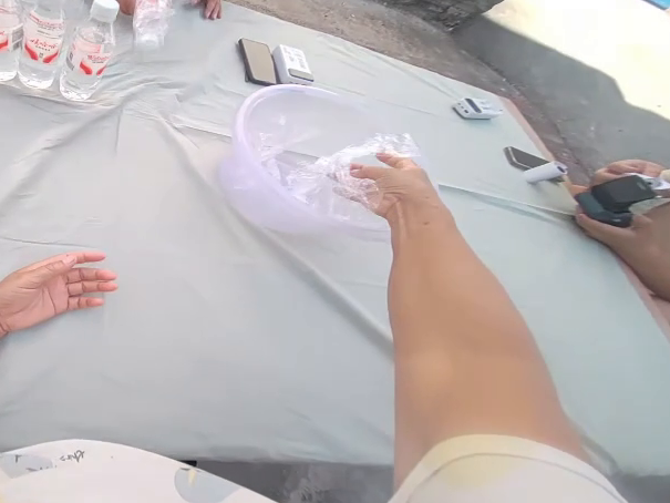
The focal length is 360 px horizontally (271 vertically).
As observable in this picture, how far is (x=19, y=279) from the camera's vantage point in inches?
10.23

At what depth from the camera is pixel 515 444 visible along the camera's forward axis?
0.896 ft

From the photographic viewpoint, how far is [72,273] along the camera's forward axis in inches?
13.14

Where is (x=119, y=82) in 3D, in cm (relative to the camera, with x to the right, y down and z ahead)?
(-30.5, -38.2, 51.6)

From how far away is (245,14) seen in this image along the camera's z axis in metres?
0.895

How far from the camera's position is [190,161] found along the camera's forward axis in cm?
55.7

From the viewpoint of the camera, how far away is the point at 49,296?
307 mm

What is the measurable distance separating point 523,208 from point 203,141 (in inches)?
34.46

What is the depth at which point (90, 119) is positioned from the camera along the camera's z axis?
438 mm

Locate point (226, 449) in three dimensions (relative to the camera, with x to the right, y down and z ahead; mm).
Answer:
(-105, 292, 430)

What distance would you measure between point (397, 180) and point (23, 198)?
1.489ft

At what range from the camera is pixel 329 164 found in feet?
1.964

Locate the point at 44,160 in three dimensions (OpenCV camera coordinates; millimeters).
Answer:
(-332, -156, 363)

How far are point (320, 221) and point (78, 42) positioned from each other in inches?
19.86

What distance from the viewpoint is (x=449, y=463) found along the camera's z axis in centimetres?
27.9

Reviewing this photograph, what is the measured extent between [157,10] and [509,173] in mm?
1054

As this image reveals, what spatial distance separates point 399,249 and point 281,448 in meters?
0.328
